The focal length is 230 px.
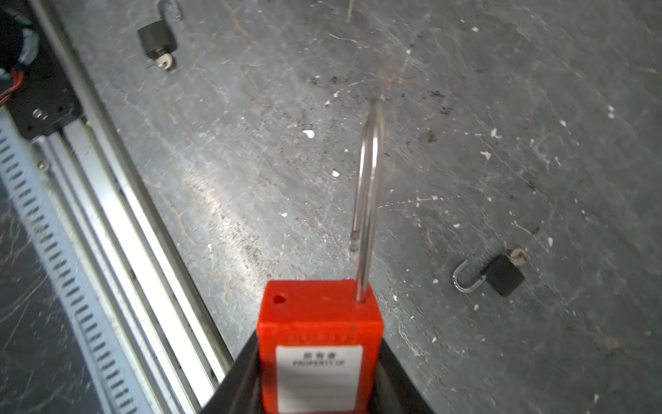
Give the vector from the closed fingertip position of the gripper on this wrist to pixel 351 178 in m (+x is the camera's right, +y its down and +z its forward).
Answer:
(0.040, -0.080, 0.166)

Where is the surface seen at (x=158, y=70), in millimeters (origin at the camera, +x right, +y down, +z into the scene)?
(-182, -148, 270)

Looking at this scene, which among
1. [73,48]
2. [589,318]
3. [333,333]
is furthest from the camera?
[73,48]

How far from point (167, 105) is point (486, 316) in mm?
420

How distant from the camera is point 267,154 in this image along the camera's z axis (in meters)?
0.26

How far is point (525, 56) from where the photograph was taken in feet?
0.85

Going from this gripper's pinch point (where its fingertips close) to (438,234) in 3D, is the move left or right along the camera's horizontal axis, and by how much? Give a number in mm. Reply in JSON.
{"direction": "right", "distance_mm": 136}

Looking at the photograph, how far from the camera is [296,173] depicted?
26.2cm

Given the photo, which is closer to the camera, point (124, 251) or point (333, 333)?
point (333, 333)

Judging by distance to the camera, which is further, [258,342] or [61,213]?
[61,213]

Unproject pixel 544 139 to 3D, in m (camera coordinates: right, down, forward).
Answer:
(0.253, -0.069, 0.257)

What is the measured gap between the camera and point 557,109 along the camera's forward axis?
0.844 ft

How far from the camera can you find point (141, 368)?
0.848ft

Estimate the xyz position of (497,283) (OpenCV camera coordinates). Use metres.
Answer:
(0.190, 0.075, 0.243)

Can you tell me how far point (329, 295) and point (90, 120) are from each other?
35.0 centimetres

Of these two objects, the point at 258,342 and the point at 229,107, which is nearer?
the point at 258,342

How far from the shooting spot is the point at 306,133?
263mm

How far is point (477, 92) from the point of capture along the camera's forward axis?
0.853 feet

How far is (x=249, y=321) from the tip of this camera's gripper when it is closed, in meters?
0.19

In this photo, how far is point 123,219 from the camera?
26.6cm

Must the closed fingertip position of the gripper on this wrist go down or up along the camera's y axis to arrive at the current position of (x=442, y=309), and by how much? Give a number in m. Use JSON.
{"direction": "down", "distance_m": 0.055}

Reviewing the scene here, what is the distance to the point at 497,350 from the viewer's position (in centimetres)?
25.2

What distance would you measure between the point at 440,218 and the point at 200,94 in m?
0.30

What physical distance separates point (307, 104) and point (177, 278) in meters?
0.24

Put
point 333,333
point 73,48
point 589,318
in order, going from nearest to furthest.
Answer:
point 333,333 → point 589,318 → point 73,48

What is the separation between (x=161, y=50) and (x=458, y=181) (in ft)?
1.18
